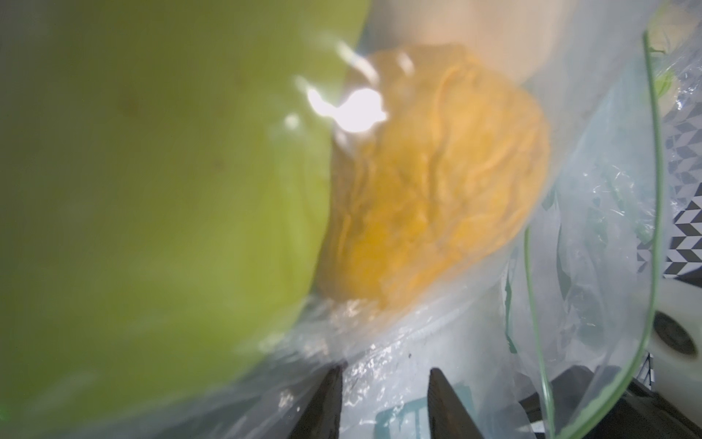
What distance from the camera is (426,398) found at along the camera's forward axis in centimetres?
15.9

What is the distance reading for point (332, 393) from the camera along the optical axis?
78 millimetres

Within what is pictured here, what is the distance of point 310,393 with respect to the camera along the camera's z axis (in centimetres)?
13.0

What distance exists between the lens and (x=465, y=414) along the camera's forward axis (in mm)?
68

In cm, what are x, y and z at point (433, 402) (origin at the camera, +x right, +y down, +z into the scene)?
(2.3, 5.4, 8.2)

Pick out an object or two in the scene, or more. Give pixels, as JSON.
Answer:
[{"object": "orange pear", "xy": [437, 182]}]

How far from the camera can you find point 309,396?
12.8 cm

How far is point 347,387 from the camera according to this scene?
0.139 m

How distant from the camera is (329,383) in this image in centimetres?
8.2

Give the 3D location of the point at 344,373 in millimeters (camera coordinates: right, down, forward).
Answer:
(-11, 78, 141)

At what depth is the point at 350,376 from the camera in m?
0.143
